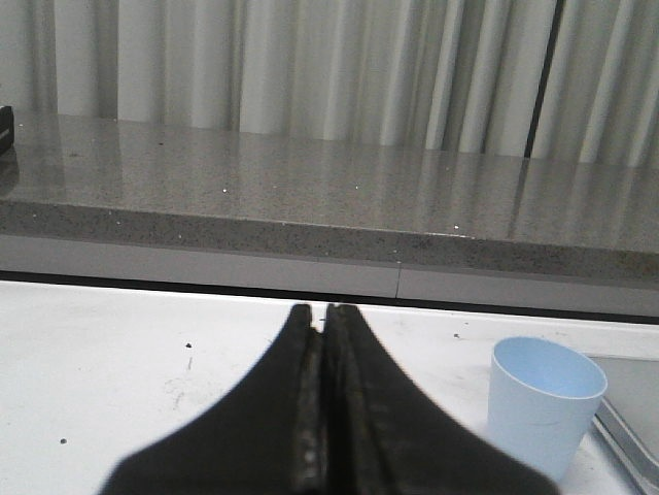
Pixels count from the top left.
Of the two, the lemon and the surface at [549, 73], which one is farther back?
no lemon in view
What's the range from the camera to the surface at [548, 73], in metres? Leave out the unit.
1.026
What distance is the surface at [543, 443] from the camera at, in metres? Leave out the unit.
0.342
